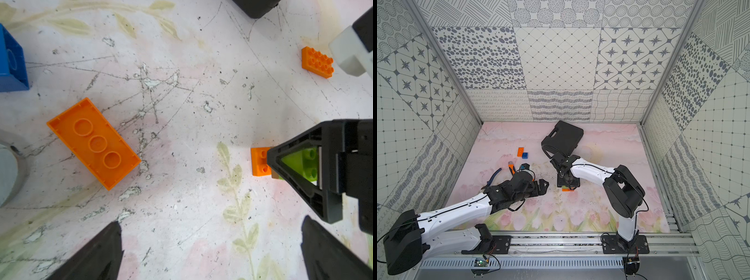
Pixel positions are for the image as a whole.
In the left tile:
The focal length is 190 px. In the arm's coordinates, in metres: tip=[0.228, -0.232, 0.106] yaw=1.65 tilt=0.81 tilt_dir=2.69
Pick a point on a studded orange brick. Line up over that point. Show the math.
Studded orange brick: pixel (318, 61)
Going straight down, the gripper lands at: (166, 202)
Offset right in the picture ≈ 0.227 m
Offset up in the picture ≈ 0.185 m
Picture right, in the arm's axes = (cos(yaw), sin(yaw)) = (cos(1.65), sin(1.65)) = (-0.079, 0.997)
Picture up, in the arm's axes = (-sin(yaw), cos(yaw)) = (-0.997, -0.079)
Move = offset right · picture right + offset up · picture up = 0.227 · (-0.079, 0.997) + 0.185 · (-0.997, -0.079) = (-0.202, 0.212) m
Goal = tip + move = (0.228, -0.232) + (-0.202, 0.212) = (0.026, -0.020) m
Length of the move = √((-0.202)² + 0.212²) = 0.293 m
Already lined up (within 0.02 m)? 0.293 ≥ 0.02, so no
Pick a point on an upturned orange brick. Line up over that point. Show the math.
Upturned orange brick: pixel (94, 142)
Going straight down, the gripper lands at: (166, 202)
Offset right in the picture ≈ -0.061 m
Offset up in the picture ≈ 0.048 m
Picture right, in the arm's axes = (cos(yaw), sin(yaw)) = (cos(1.65), sin(1.65)) = (-0.079, 0.997)
Picture up, in the arm's axes = (-sin(yaw), cos(yaw)) = (-0.997, -0.079)
Move = offset right · picture right + offset up · picture up = -0.061 · (-0.079, 0.997) + 0.048 · (-0.997, -0.079) = (-0.043, -0.065) m
Goal = tip + move = (0.228, -0.232) + (-0.043, -0.065) = (0.185, -0.297) m
Length of the move = √((-0.043)² + (-0.065)²) = 0.078 m
Already lined up (within 0.02 m)? 0.078 ≥ 0.02, so no
